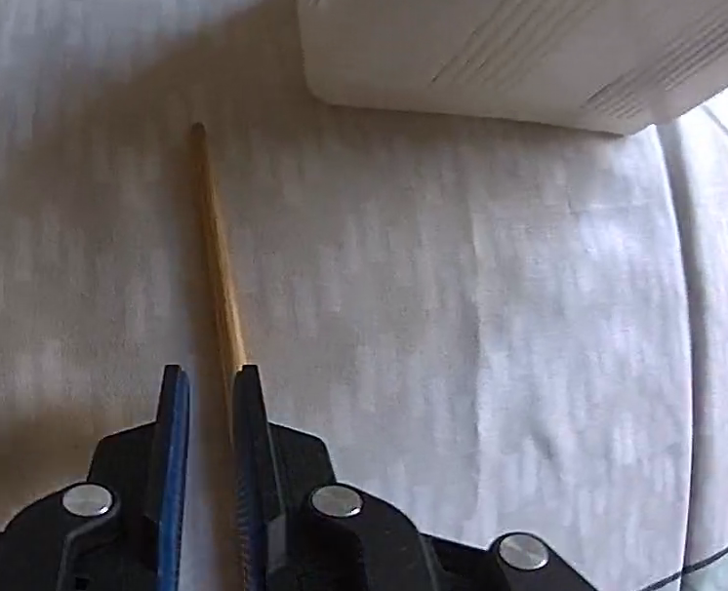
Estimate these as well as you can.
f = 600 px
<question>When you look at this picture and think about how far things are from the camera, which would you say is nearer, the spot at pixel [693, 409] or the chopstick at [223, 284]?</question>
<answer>the chopstick at [223, 284]</answer>
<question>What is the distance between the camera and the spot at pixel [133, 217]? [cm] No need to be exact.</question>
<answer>14cm</answer>
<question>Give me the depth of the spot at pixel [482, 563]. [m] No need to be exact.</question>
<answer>0.08m</answer>
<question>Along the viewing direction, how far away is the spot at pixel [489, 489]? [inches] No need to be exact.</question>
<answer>6in</answer>
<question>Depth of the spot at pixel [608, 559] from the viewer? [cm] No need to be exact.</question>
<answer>17cm</answer>
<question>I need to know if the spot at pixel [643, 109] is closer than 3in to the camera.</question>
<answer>no</answer>
